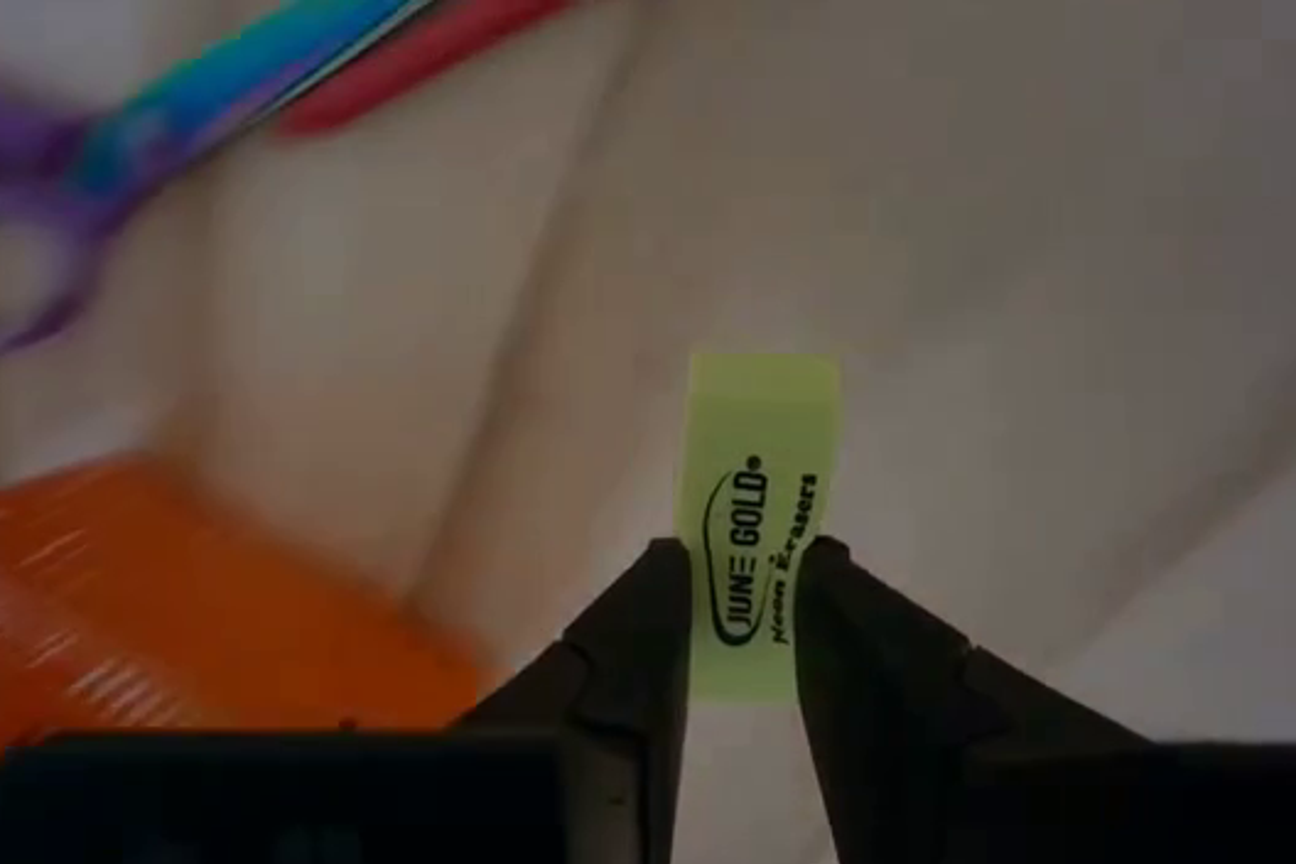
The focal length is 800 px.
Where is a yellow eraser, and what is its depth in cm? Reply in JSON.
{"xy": [762, 425], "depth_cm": 10.0}
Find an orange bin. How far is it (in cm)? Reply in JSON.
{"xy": [101, 609], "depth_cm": 18.3}
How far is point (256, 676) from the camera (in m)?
0.18
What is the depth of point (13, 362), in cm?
22.1
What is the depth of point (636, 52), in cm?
13.6
